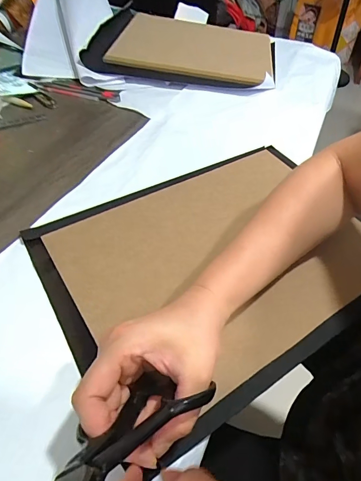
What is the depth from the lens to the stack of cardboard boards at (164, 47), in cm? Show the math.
Opposite edges: (79, 52), (273, 75)
Real size across the view ≈ 42.4 cm
Apparent size = √((273 − 79)² + (75 − 52)²) = 195 px
Focal length ≈ 350 px
Depth = focal length × real size ÷ apparent size = 350 × 42.4 ÷ 195 = 76.1 cm
